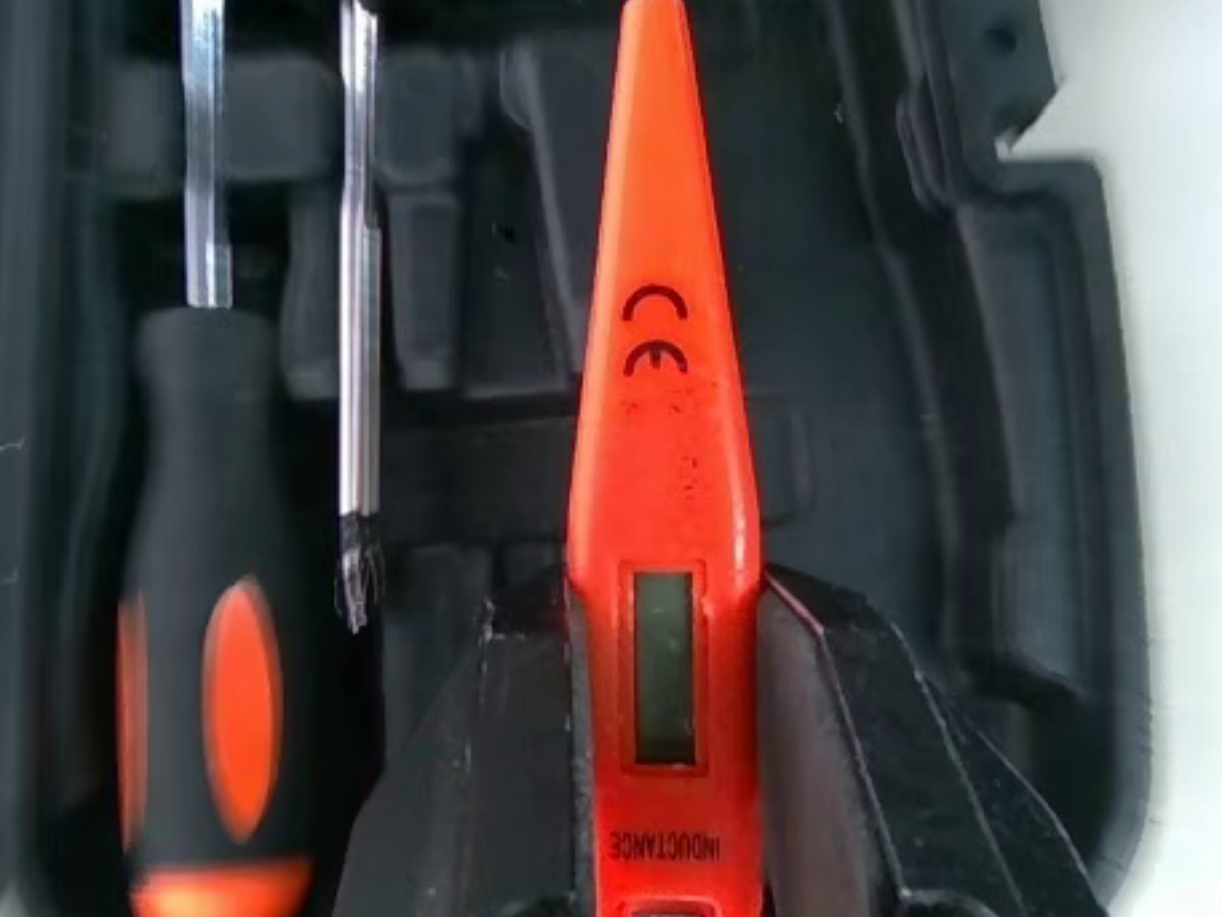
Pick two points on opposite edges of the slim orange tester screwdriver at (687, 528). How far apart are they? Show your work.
Real size ≈ 1.7 cm
Endpoints: (568, 528), (760, 528)
Size in pixels = 760 − 568 = 192 px
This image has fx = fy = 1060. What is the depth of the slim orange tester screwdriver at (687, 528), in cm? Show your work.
Distance = focal length × real size ÷ size in pixels = 1060 × 1.7 ÷ 192 = 9.4 cm
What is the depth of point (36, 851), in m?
0.128
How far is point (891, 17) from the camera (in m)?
0.150
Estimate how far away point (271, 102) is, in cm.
15.0
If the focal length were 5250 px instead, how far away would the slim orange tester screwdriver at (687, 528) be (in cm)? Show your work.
Distance = focal length × real size ÷ size in pixels = 5250 × 1.7 ÷ 192 = 46.5 cm
